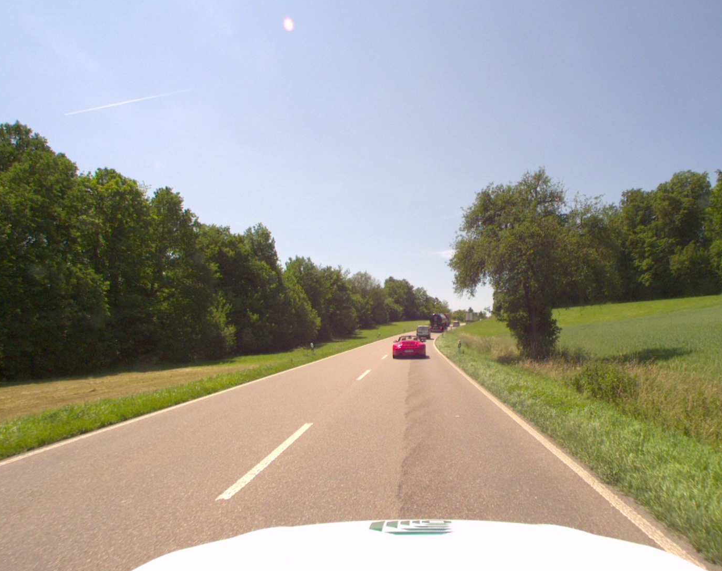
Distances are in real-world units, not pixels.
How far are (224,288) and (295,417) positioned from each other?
211 feet

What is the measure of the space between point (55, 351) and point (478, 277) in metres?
33.5

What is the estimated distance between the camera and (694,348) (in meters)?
24.8

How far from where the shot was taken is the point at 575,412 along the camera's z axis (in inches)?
302

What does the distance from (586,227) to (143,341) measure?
46.4m

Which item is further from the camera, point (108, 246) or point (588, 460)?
point (108, 246)

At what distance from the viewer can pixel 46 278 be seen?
40.5m

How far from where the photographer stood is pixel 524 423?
25.5 feet

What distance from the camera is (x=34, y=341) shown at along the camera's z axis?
1742 inches

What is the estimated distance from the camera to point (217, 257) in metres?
72.1

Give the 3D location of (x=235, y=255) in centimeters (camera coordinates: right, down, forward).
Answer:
(-1791, -413, 7666)

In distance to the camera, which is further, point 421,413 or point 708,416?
point 708,416

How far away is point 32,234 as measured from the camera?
42.2 m

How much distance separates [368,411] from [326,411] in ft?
2.79

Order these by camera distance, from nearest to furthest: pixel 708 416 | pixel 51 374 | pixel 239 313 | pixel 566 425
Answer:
pixel 566 425
pixel 708 416
pixel 51 374
pixel 239 313

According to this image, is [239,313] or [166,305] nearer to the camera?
[166,305]

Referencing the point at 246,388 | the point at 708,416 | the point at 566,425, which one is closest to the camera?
the point at 566,425

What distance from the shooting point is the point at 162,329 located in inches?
2104

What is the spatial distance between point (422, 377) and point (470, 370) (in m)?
1.96

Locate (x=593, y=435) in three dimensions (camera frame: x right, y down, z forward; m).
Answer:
(2.87, 1.81, 5.85)

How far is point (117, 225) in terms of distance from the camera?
52617mm

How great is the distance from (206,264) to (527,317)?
4077 centimetres

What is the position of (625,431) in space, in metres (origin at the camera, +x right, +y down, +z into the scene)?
(3.42, 1.84, 6.12)
